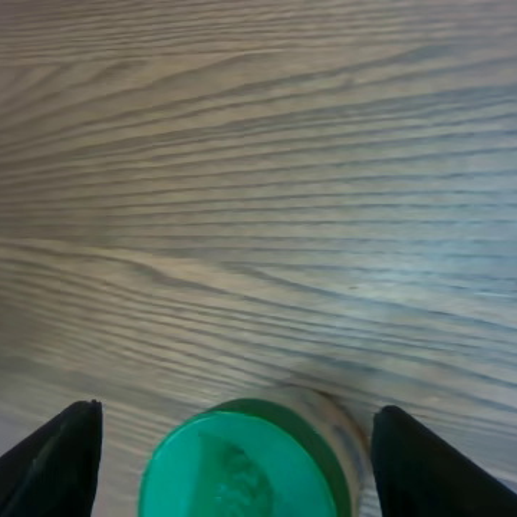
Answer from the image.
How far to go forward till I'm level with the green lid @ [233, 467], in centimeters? 2.8 centimeters.
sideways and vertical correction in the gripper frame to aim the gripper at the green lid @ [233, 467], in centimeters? 0.2 centimeters left, 4.4 centimeters down.
